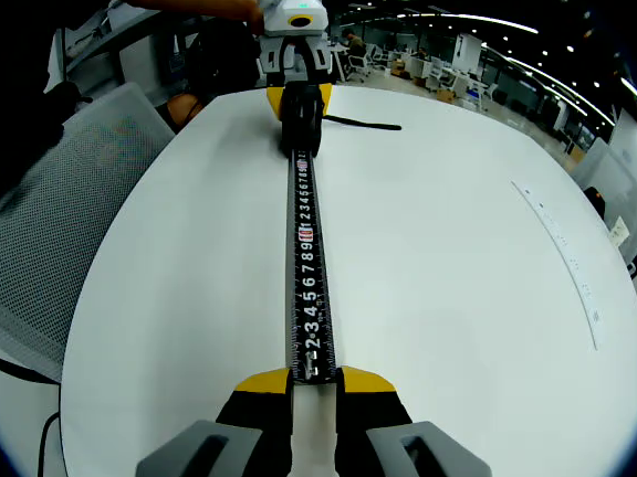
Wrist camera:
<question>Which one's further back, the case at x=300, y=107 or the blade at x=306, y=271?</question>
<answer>Farther: the case</answer>
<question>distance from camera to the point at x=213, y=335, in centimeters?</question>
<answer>Its depth is about 13.0 centimeters.</answer>
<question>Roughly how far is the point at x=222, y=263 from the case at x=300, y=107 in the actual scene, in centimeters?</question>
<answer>roughly 17.7 centimeters</answer>
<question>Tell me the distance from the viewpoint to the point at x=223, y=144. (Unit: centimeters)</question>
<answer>Roughly 29.6 centimeters.</answer>
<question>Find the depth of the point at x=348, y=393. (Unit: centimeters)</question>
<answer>It's 7.4 centimeters away.</answer>
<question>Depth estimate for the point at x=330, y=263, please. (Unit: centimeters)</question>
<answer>Maybe 17.1 centimeters.</answer>
